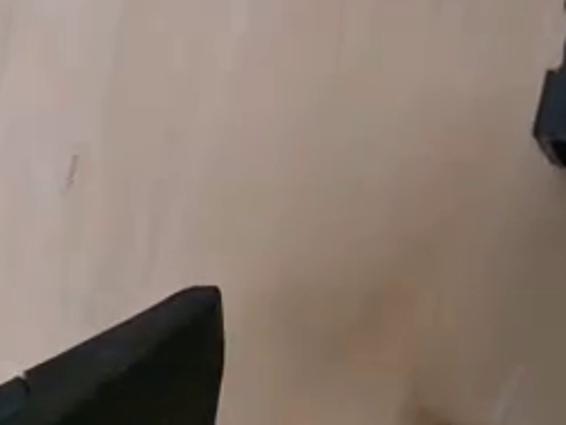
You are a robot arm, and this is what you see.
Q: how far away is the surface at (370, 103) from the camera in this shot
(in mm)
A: 113 millimetres
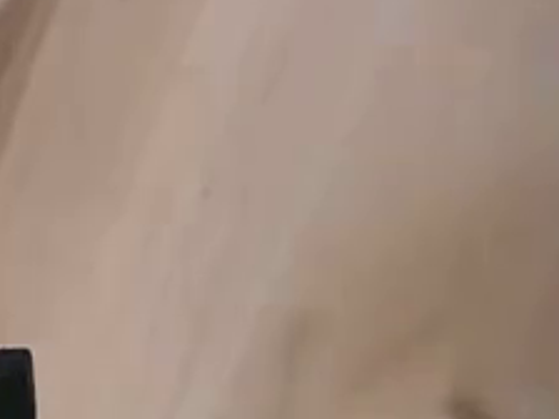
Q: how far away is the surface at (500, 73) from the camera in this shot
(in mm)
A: 172 millimetres
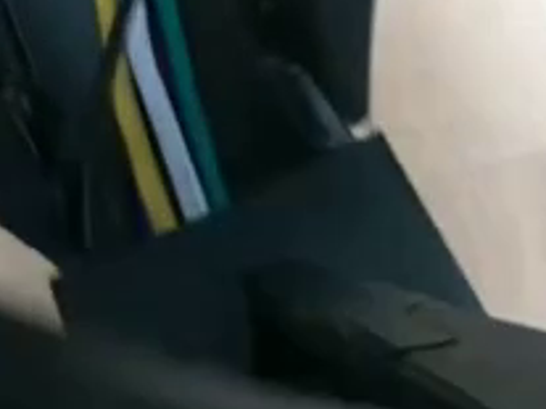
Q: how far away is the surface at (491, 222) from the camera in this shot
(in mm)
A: 140 millimetres
